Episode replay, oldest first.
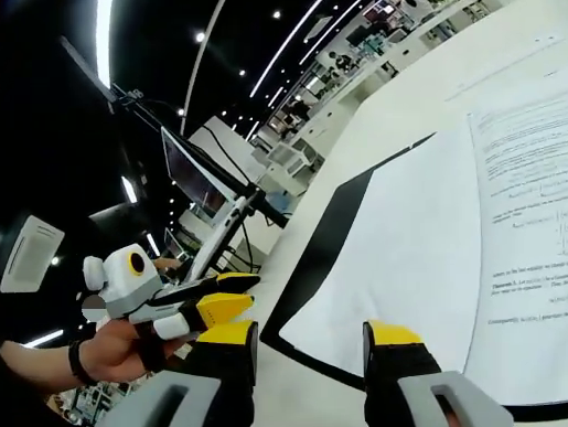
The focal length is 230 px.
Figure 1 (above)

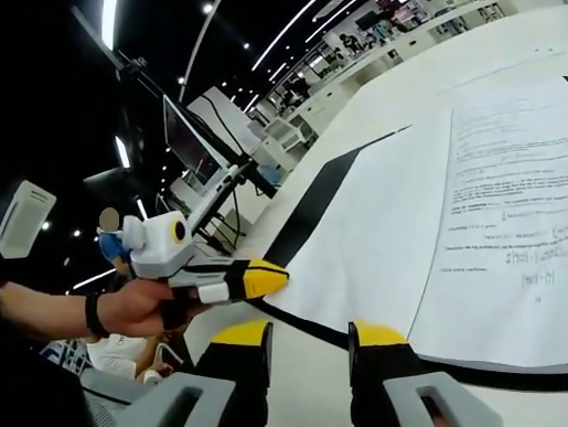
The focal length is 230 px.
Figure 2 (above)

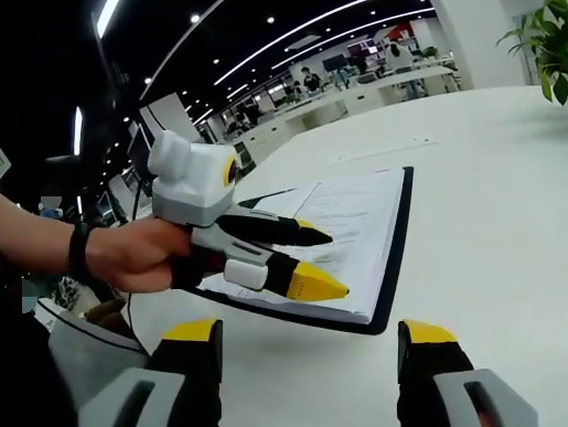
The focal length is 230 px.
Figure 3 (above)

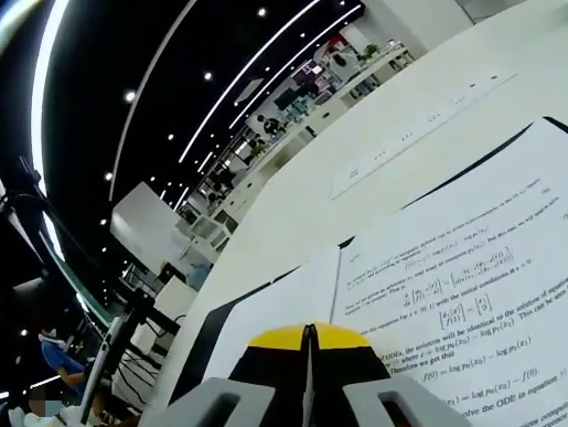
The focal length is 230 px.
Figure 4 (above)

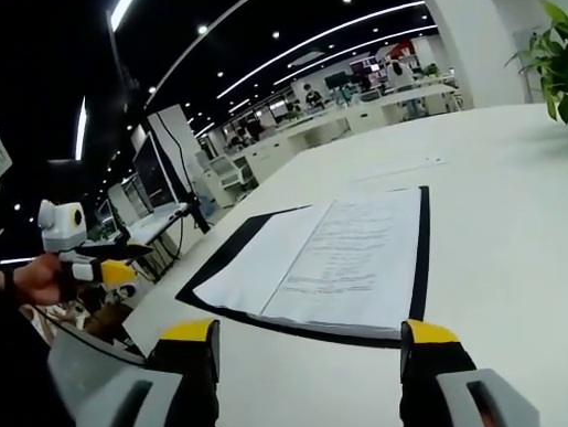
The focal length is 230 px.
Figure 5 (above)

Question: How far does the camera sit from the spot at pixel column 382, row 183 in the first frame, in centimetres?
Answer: 30.7 centimeters

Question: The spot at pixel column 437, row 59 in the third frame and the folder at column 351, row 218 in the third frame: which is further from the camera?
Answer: The spot at pixel column 437, row 59 in the third frame

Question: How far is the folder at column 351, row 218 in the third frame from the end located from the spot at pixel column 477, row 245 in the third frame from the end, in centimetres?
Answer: 18.1 centimeters

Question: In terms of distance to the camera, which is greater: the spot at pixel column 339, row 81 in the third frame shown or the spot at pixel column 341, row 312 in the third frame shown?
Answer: The spot at pixel column 339, row 81 in the third frame shown

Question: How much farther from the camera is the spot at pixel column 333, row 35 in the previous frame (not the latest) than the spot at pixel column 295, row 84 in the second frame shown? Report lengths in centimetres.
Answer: 86.3 centimeters

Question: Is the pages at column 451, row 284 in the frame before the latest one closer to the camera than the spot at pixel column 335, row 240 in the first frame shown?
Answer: Yes

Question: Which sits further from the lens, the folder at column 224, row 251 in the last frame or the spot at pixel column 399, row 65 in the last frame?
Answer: The spot at pixel column 399, row 65 in the last frame

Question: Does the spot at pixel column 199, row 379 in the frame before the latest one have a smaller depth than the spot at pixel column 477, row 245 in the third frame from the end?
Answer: No

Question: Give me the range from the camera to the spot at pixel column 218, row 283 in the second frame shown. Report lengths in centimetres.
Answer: 22.8 centimeters

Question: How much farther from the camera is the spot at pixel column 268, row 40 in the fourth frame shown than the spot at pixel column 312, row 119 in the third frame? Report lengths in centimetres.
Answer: 64.5 centimeters

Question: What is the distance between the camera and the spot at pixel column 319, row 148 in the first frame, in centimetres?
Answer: 282.3 centimeters

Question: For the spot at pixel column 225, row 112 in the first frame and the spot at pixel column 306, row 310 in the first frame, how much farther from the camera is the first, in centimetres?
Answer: 484.9 centimeters

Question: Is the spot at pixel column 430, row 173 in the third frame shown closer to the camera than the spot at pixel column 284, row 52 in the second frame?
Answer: Yes

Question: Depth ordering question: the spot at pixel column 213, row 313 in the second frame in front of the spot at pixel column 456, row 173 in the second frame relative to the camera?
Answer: No

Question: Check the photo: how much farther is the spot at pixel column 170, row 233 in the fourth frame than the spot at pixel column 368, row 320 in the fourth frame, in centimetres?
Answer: 406.8 centimeters

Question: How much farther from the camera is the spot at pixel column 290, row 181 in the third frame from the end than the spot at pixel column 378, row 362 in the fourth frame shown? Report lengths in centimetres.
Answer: 55.5 centimeters

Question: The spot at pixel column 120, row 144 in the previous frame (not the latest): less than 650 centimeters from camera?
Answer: Yes

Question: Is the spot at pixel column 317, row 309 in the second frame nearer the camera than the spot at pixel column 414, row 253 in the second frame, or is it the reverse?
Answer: The spot at pixel column 414, row 253 in the second frame

